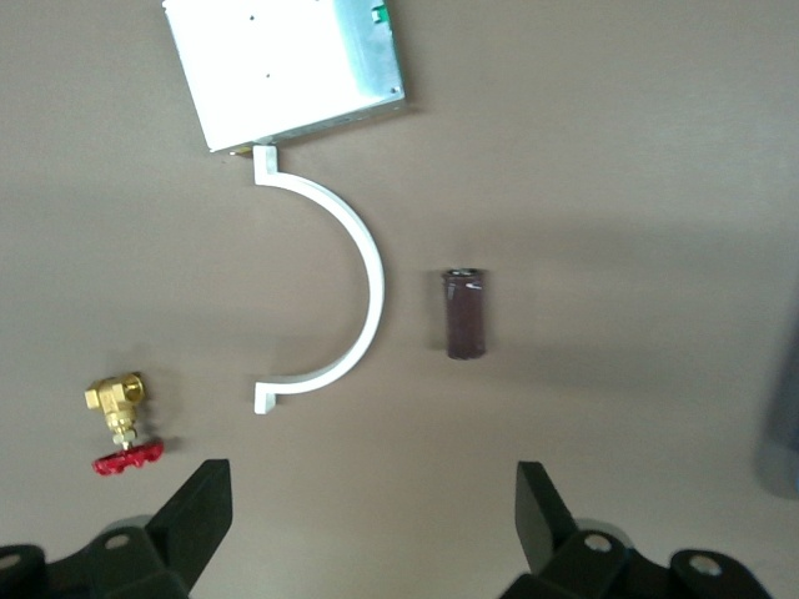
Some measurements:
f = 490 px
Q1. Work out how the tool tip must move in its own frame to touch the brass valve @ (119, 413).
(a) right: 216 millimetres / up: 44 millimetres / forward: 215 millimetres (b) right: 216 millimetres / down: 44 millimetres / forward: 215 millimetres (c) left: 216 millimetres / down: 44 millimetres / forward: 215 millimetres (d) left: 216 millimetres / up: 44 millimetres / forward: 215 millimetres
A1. c

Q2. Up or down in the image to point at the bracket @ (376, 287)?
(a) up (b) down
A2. a

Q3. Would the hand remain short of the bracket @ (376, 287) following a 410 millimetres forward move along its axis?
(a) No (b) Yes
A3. a

